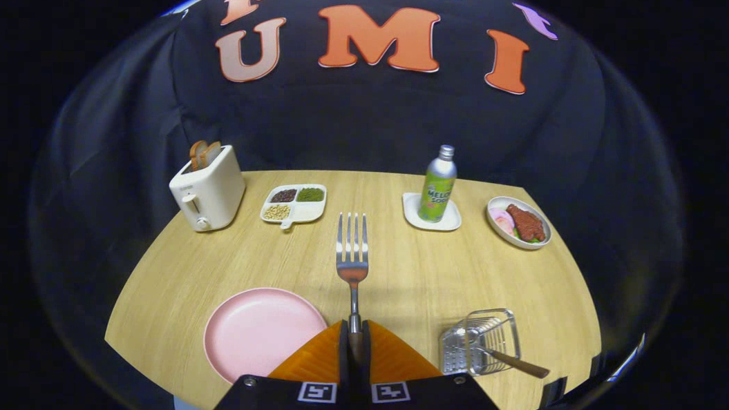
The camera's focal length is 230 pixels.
Question: Which one is farther, camera-wise: the spot at pixel (421,152) or the spot at pixel (296,248)?
Answer: the spot at pixel (421,152)

Question: Estimate the extra distance from the camera to the spot at pixel (317,122) compared with the pink plate at (257,333).
Answer: 17.1 inches

Question: From where the camera stands, is the white coaster at (448,223) or the wooden table at (405,277) closer?
Answer: the wooden table

